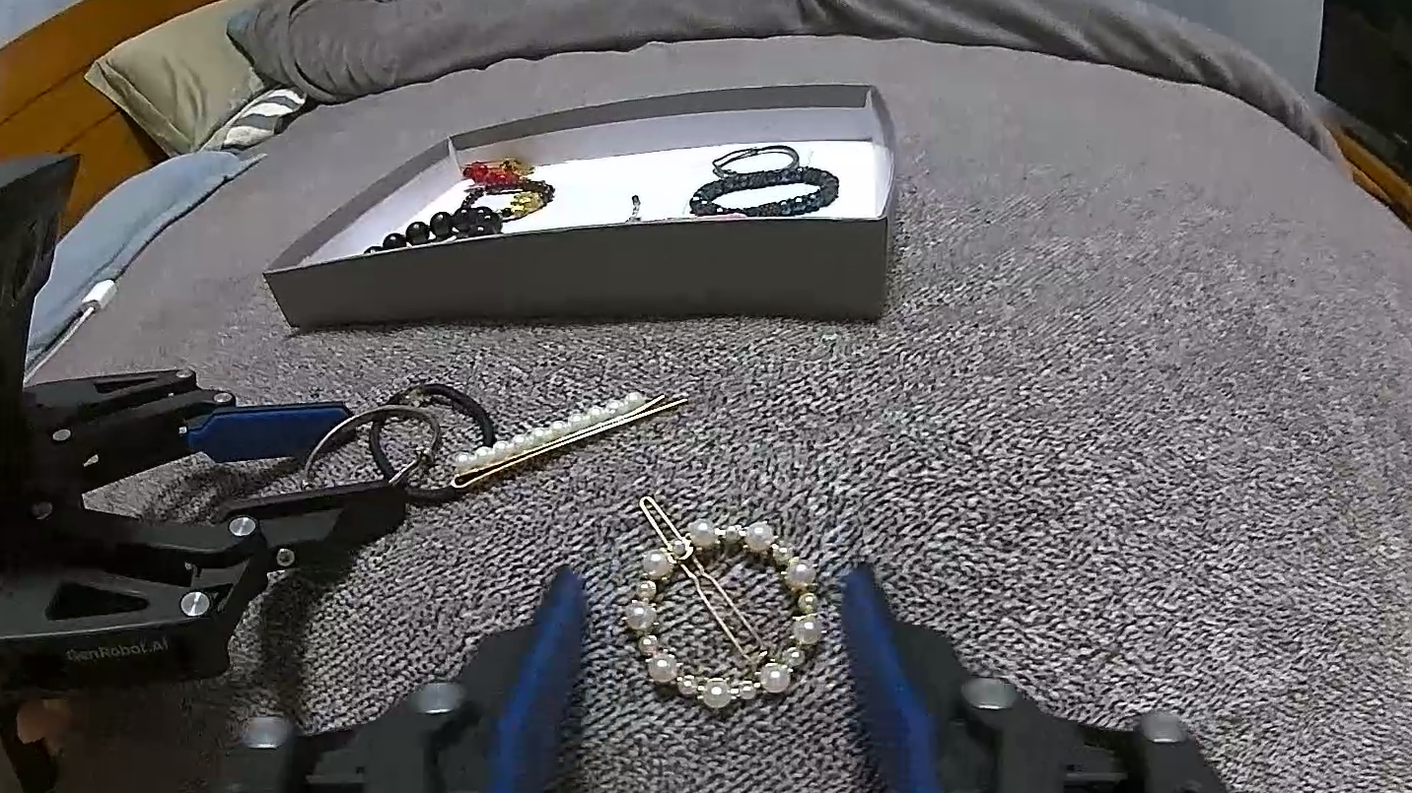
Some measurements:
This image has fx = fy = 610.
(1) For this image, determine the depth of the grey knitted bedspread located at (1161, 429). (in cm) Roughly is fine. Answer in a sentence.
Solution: The distance between the lens and the grey knitted bedspread located at (1161, 429) is 14 cm.
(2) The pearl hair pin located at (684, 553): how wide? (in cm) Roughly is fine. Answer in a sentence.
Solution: The pearl hair pin located at (684, 553) is roughly 4 cm across.
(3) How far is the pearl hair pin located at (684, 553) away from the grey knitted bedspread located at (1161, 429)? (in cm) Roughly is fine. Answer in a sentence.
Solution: The direct distance between the pearl hair pin located at (684, 553) and the grey knitted bedspread located at (1161, 429) works out to 14 cm.
